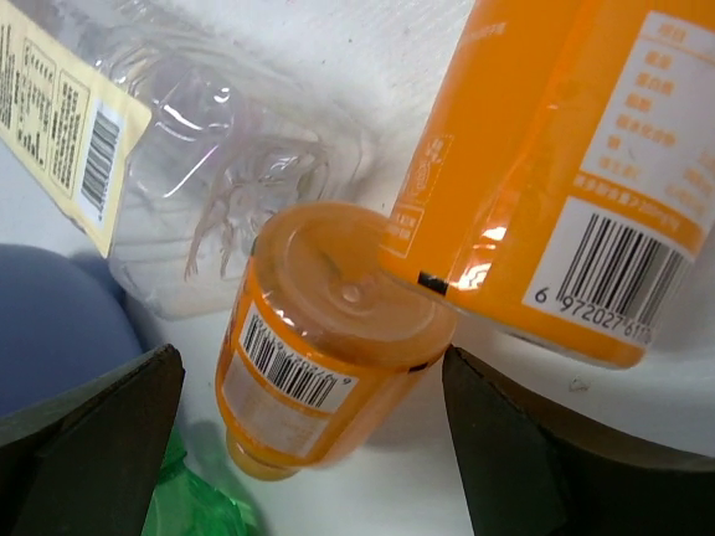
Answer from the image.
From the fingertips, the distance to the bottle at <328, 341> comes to 1.6 inches.
